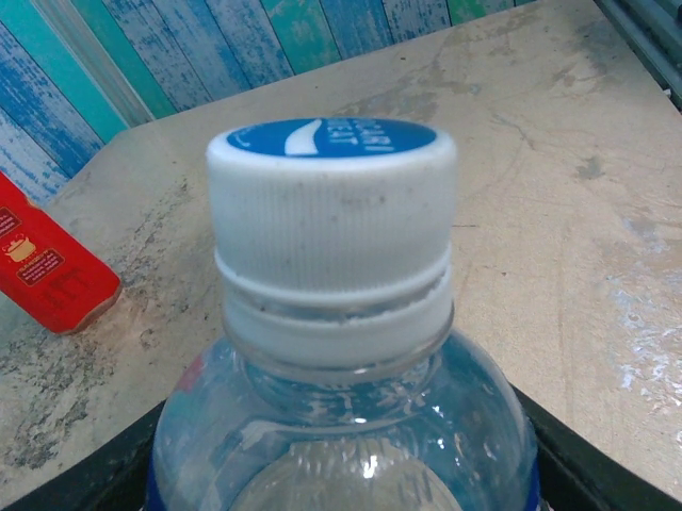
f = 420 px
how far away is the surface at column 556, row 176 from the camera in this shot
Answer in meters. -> Depth: 0.259m.
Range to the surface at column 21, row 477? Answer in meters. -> 0.241m or so.
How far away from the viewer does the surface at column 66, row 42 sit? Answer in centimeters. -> It's 65.4cm away.
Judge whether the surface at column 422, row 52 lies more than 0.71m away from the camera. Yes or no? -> no
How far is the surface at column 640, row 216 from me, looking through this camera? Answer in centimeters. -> Depth: 21.6cm.
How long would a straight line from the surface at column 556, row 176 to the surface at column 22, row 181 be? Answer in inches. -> My estimate is 26.1in.
